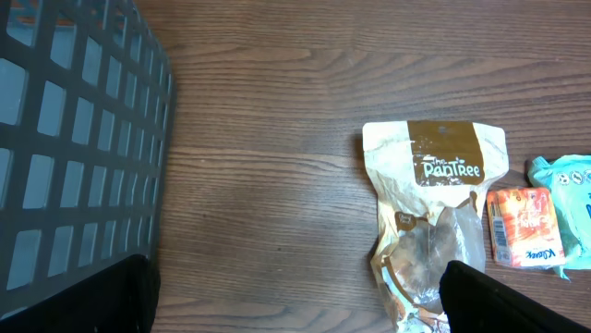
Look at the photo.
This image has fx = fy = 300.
(1) From the wrist camera view, how far is the small teal packet from the fingertips in inches?
Solution: About 13.2 in
